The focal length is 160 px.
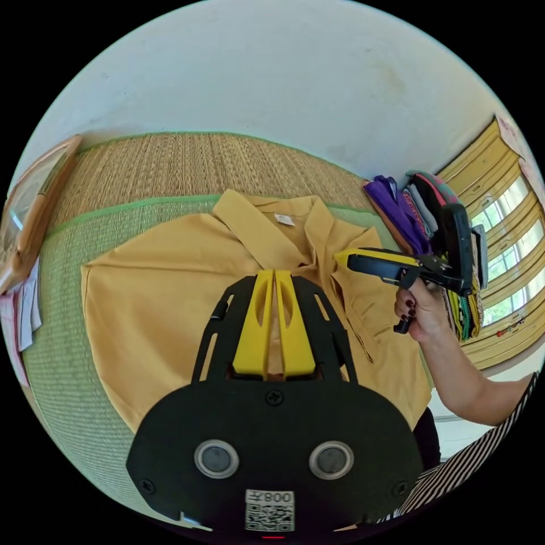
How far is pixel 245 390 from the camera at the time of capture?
0.05 m

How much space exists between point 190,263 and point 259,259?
107 millimetres

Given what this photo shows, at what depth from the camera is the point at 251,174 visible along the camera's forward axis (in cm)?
35.5

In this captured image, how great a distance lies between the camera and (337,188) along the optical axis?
1.791 feet

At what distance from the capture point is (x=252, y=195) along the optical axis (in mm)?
330

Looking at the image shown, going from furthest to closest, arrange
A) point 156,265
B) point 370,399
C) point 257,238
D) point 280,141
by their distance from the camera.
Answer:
point 280,141 > point 257,238 > point 156,265 > point 370,399

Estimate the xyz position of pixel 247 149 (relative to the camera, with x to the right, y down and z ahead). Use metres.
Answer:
(-0.088, -0.390, 0.391)

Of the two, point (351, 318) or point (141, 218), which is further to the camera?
point (351, 318)

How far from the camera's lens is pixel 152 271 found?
181 millimetres

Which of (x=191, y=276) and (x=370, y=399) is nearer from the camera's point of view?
(x=370, y=399)

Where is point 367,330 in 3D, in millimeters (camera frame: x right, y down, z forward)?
(211, 121, 318)

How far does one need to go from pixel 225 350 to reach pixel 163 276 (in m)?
0.18

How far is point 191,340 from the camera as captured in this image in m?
0.18

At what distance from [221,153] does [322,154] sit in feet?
1.68

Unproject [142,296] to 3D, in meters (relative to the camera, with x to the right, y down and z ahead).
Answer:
(-0.177, 0.025, 0.165)

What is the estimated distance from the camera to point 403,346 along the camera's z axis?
0.36m

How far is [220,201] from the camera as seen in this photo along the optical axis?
249 mm

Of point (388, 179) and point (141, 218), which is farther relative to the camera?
point (388, 179)

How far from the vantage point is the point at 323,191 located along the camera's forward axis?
47.7cm

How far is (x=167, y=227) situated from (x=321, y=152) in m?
0.74

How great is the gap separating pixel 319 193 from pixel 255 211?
1.025 ft

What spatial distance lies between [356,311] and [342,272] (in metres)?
0.10

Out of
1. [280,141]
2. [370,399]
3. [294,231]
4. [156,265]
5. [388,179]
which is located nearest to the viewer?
[370,399]
